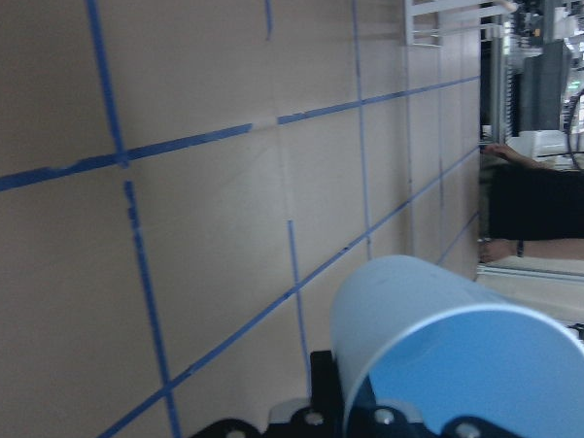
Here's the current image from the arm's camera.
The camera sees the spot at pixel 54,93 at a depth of 367 mm.
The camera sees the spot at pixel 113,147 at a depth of 418 mm.
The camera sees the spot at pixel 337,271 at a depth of 813 mm.
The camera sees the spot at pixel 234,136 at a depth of 566 mm.
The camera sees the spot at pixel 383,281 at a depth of 162 mm.
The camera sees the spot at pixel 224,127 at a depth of 546 mm.
